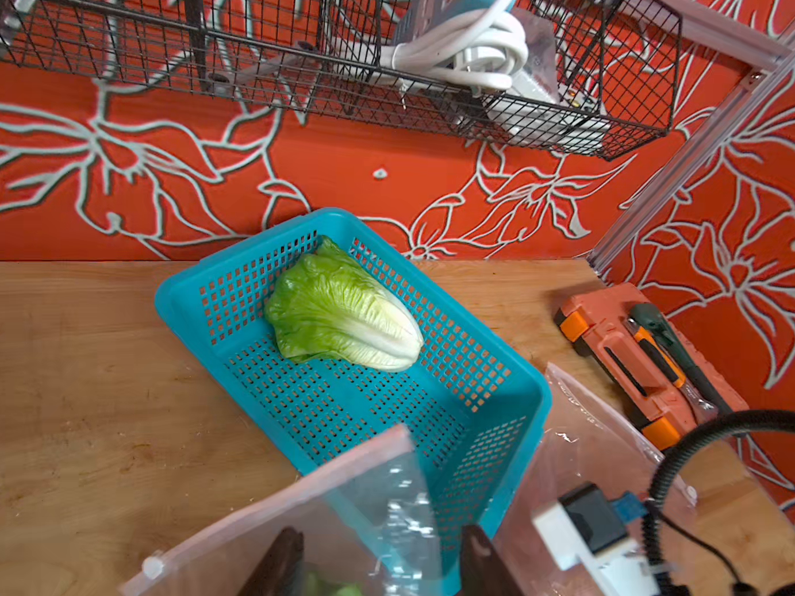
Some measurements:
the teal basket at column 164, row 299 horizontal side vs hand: left
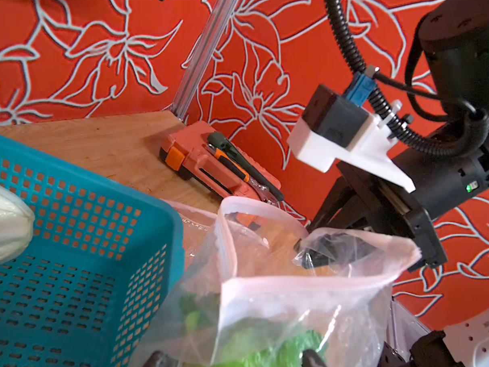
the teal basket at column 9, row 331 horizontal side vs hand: left
